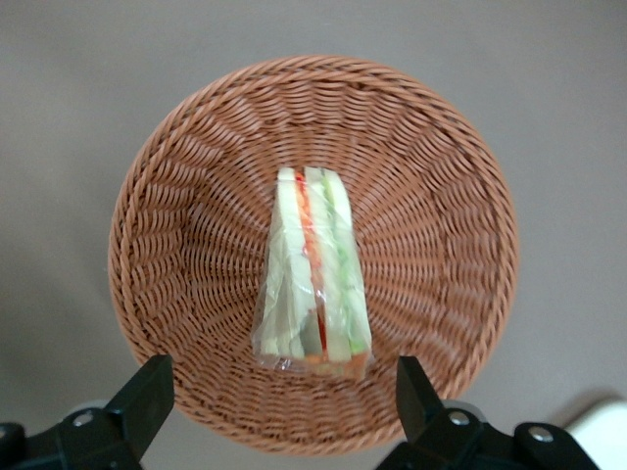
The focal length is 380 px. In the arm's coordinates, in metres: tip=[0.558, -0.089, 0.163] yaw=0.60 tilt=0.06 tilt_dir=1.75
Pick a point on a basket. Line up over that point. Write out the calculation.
Basket: pixel (196, 196)
Where the gripper would land: (291, 327)
Offset right in the image ≈ -0.078 m
Offset up in the image ≈ 0.072 m
Image right, in the arm's axes = (cos(yaw), sin(yaw)) = (cos(0.60), sin(0.60)) = (0.825, 0.565)
Image up, in the arm's axes = (-sin(yaw), cos(yaw)) = (-0.565, 0.825)
Move = offset right × image right + offset up × image up = -0.078 × (0.825, 0.565) + 0.072 × (-0.565, 0.825) = (-0.105, 0.015) m
New position = tip + move = (0.558, -0.089) + (-0.105, 0.015) = (0.453, -0.074) m
Length of the move = √((-0.105)² + 0.015²) = 0.106 m
Already lined up (within 0.02 m)? 0.106 ≥ 0.02, so no
